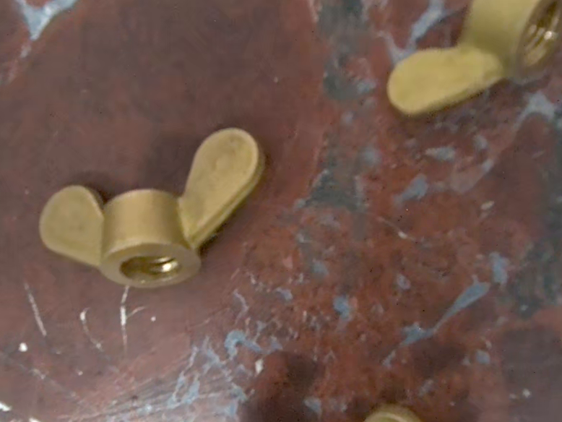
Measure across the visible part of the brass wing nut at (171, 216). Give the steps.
Physical span ≈ 4.1 cm
Edges: (66, 256), (255, 185)
Apparent span = sqrt((255 - 66)^2 + (256 - 185)^2) = 202 px
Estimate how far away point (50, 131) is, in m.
0.107
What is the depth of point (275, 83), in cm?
9.8
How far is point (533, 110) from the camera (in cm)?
9.1
